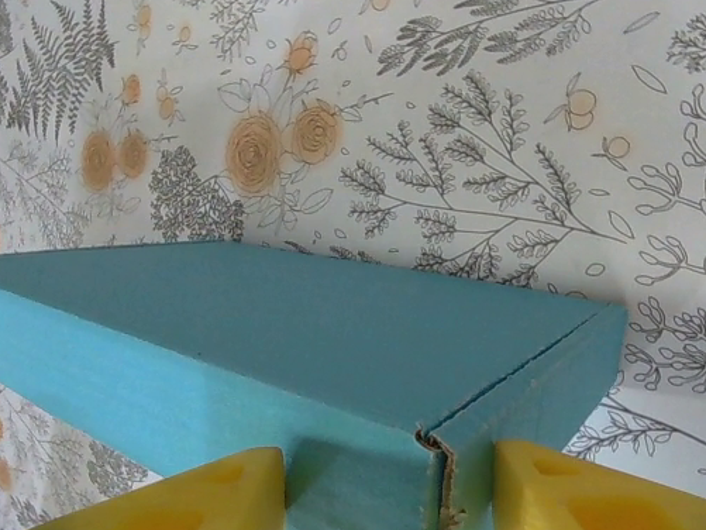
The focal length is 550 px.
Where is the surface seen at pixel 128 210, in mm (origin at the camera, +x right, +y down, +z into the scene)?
(-140, -34, 350)

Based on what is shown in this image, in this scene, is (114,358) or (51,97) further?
(51,97)

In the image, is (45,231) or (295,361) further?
(45,231)

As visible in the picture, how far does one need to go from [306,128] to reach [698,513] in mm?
226

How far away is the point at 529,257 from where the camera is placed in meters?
0.199

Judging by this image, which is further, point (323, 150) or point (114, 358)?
point (323, 150)

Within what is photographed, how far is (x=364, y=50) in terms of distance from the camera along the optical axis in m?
0.237

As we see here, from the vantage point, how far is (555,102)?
0.190 metres

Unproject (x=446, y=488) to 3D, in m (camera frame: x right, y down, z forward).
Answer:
(0.014, 0.033, 0.081)

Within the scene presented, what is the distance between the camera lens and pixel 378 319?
0.143 m

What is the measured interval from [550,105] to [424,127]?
5.1cm

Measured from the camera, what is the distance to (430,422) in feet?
0.278

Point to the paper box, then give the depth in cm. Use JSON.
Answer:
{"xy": [293, 324], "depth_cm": 13.4}

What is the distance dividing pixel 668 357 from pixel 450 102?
0.121 meters

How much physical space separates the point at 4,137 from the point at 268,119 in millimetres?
298

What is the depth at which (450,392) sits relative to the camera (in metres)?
0.096

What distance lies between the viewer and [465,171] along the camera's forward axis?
0.696ft

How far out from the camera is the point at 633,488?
0.071 m
